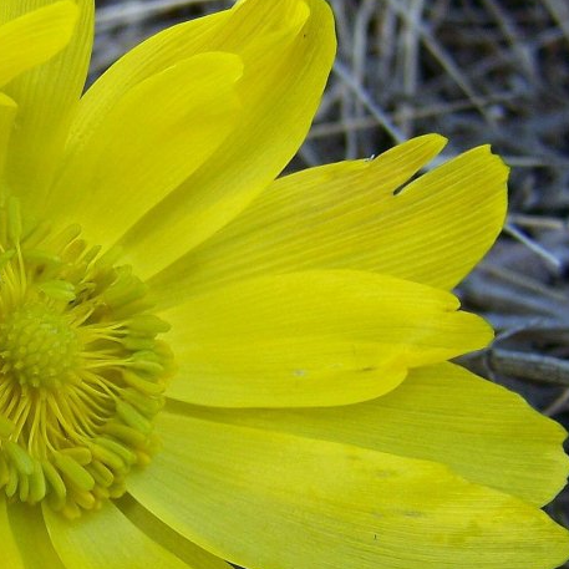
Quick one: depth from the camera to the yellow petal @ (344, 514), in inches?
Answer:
about 3.8 in
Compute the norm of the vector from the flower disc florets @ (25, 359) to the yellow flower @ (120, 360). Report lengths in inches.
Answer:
about 0.3 in
